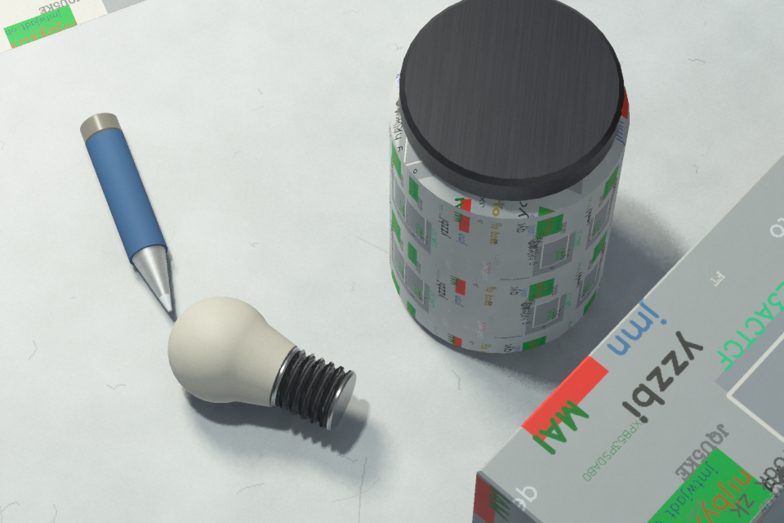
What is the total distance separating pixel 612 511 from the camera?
2.024ft

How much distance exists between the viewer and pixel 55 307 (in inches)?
38.89

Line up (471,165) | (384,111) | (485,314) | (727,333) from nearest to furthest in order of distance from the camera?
(727,333) < (471,165) < (485,314) < (384,111)

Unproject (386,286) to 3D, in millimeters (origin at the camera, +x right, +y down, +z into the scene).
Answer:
(-2, 10, 992)

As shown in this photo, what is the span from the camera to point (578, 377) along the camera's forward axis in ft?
2.078

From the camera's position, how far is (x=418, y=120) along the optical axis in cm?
86.1

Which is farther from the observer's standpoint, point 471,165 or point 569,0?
point 569,0

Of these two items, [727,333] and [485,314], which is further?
[485,314]

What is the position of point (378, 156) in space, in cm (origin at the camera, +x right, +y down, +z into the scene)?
(-0.6, -4.4, 101.9)

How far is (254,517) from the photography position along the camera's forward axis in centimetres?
94.8

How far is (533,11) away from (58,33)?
0.836ft

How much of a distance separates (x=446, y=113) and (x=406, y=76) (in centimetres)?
2.1

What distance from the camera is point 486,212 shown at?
34.11 inches

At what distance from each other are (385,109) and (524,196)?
181mm

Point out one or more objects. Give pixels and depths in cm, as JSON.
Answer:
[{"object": "bulb", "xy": [253, 364], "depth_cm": 93.8}]

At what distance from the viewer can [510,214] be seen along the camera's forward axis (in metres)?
0.866

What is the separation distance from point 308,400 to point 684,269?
31.7 cm

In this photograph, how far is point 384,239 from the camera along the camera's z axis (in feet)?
3.286
